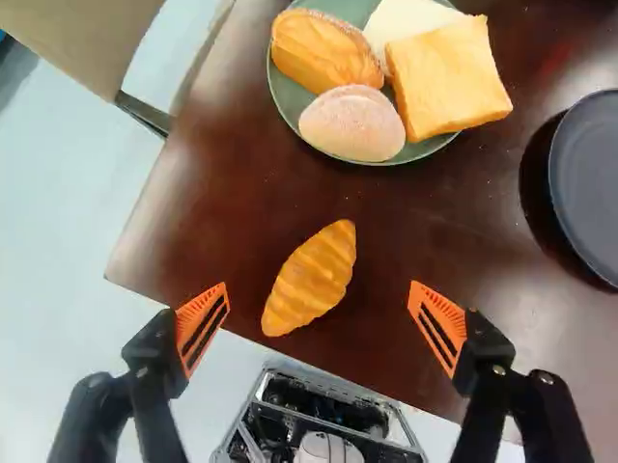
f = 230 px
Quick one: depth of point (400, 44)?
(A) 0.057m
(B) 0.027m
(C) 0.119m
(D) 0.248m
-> D
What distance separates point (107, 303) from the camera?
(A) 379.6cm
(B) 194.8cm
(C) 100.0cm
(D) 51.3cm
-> C
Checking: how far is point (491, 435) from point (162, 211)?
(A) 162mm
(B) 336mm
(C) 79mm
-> B
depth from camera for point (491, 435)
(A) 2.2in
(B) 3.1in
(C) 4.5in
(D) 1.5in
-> B
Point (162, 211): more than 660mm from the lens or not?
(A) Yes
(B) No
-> B
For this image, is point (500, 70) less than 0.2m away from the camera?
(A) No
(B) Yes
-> A
